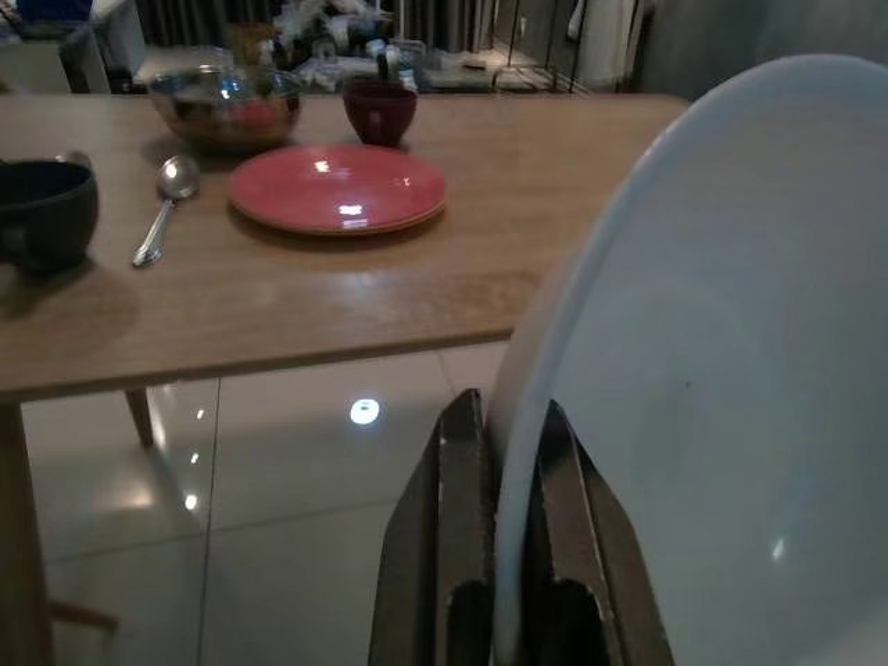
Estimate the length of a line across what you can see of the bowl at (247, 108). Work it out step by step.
Actual size ~ 14.4 cm
Opposite edges: (157, 108), (299, 108)
Size in pixels = 299 - 157 = 142 px
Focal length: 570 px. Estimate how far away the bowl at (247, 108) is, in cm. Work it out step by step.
Distance from the camera = focal length * actual size / size in pixels = 570 * 14.4 / 142 = 57.8 cm
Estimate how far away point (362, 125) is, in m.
0.662
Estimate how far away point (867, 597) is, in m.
0.140
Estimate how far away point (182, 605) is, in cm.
89.4
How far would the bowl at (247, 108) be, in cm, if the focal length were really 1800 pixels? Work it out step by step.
Distance from the camera = focal length * actual size / size in pixels = 1800 * 14.4 / 142 = 182.5 cm
